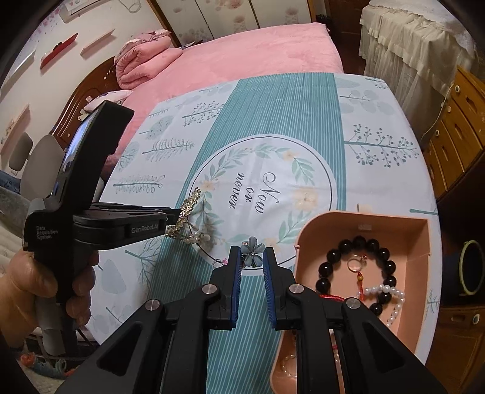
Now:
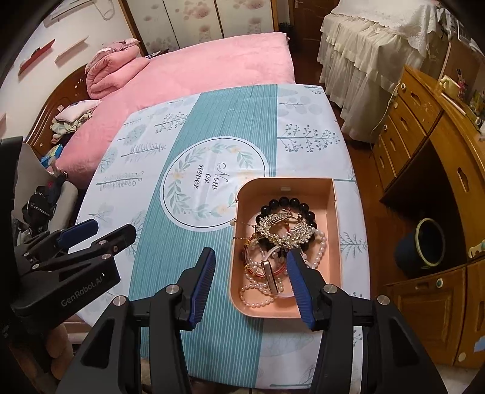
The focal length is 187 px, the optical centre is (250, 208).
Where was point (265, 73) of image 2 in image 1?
[311, 63]
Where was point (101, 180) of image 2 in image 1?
[117, 181]
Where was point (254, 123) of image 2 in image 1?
[312, 119]
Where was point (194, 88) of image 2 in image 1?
[231, 76]
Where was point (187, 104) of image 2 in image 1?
[223, 92]
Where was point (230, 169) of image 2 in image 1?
[282, 183]
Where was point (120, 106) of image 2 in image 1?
[151, 96]
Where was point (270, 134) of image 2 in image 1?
[334, 136]
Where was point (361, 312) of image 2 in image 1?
on the gripper
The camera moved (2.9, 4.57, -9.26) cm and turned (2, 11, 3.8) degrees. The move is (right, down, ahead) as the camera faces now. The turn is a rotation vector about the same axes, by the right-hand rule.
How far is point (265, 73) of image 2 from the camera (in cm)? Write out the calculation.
Match in image 1: (311, 63)
Lens distortion: too large to triangulate
Estimated depth ≈ 71.9 cm
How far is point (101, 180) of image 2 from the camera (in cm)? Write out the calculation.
Match in image 1: (117, 181)
Lens distortion: too large to triangulate
Estimated depth ≈ 38.5 cm
